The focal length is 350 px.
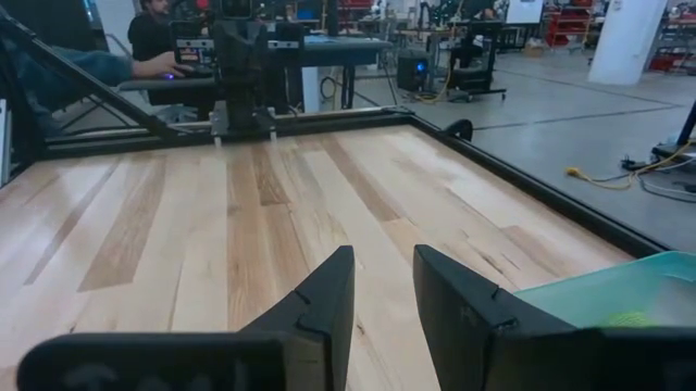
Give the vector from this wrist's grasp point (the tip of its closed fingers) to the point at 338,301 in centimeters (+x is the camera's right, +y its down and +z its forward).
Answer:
(-1.3, 0.2, -4.0)

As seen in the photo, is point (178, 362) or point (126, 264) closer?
point (178, 362)

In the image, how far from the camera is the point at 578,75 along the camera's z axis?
17.155ft

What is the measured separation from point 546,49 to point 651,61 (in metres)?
1.524

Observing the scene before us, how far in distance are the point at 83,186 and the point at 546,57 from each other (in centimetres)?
704.7

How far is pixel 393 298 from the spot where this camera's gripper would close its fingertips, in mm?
214

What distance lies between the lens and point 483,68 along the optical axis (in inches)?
178.79

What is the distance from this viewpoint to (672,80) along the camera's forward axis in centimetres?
500.7

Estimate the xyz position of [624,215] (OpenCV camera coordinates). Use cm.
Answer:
(162.6, 11.0, 206.7)

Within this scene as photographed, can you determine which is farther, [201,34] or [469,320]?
[201,34]

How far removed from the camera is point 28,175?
1.835ft

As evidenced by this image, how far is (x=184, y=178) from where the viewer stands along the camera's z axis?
543 millimetres

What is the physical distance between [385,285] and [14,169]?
2.089 feet

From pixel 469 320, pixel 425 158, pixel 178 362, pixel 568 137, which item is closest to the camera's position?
pixel 178 362

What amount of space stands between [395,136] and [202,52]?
0.383 m

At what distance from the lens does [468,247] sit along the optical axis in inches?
14.88

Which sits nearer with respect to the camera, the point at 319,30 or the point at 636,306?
the point at 636,306

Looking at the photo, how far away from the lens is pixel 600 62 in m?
4.890

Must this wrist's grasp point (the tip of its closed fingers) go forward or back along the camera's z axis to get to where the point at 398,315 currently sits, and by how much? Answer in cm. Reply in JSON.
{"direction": "forward", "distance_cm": 18.2}

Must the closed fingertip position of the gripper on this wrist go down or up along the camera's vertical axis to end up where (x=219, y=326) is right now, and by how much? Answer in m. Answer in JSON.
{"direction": "down", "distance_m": 0.085}

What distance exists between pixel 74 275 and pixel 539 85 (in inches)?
225.66

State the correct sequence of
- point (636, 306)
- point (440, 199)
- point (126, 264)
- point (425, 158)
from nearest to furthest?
point (636, 306)
point (126, 264)
point (440, 199)
point (425, 158)

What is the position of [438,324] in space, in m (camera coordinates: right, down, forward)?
(0.021, 0.030, 0.082)

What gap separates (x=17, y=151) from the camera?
1.918 ft

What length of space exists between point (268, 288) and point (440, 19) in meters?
4.855

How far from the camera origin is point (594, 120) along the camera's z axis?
3.749m

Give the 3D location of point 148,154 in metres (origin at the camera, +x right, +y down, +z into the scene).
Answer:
(-0.366, -0.077, 0.638)
